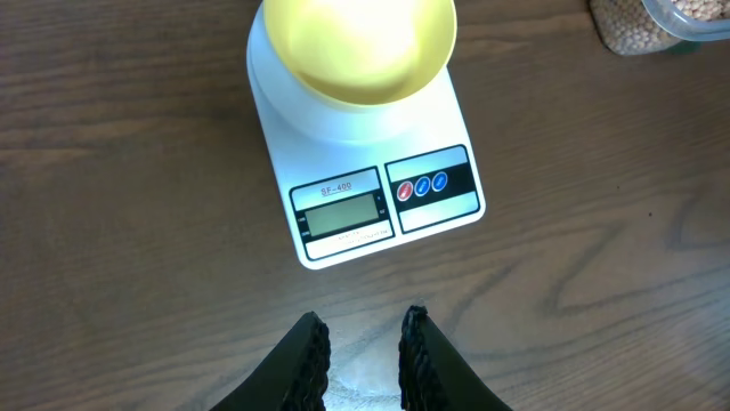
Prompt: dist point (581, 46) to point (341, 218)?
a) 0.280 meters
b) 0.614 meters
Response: a

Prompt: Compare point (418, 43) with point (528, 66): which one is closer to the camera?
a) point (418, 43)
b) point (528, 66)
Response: a

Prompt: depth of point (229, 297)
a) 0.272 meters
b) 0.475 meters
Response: a

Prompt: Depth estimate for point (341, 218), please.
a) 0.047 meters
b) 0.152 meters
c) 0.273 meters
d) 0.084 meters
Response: c

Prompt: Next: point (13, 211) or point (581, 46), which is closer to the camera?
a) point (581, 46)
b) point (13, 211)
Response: b

